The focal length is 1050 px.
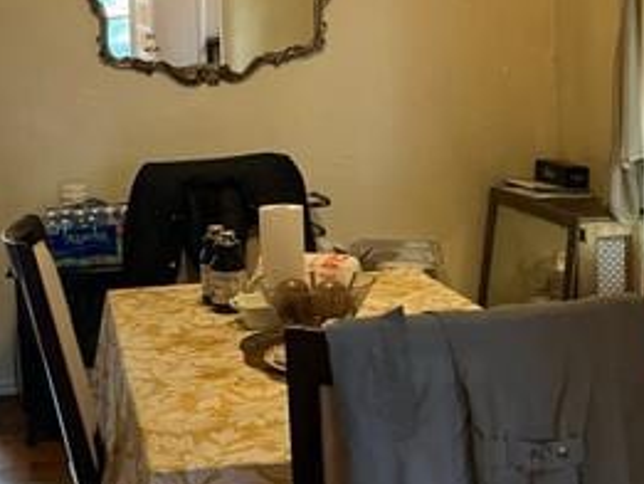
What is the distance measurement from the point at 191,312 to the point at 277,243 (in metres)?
0.34

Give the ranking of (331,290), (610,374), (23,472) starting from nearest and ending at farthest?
1. (610,374)
2. (331,290)
3. (23,472)

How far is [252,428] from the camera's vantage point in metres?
1.76

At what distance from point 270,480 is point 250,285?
1.07 meters

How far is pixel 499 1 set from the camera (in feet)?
14.4

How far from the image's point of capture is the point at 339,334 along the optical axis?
1.32 meters

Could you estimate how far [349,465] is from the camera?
136 centimetres

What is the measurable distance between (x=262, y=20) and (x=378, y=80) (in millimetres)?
536

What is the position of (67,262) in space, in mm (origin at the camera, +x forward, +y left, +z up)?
(3813, 942, -80)

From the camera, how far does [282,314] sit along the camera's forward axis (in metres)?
2.31

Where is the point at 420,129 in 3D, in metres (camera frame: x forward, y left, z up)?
(4.39, -0.39, 0.46)

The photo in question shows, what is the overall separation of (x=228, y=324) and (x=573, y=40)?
244cm

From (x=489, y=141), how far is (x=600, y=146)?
47 cm

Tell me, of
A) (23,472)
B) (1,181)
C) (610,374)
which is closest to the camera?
(610,374)

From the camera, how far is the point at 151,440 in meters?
1.70

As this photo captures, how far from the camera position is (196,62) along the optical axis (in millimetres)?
4128

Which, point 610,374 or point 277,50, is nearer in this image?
point 610,374

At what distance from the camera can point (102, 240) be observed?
3877 mm

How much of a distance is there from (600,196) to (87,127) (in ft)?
6.45

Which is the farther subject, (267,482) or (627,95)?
(627,95)

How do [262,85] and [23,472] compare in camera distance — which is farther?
[262,85]

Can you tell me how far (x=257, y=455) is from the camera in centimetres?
165

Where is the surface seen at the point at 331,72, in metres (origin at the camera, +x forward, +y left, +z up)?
(4.27, -0.03, 0.69)
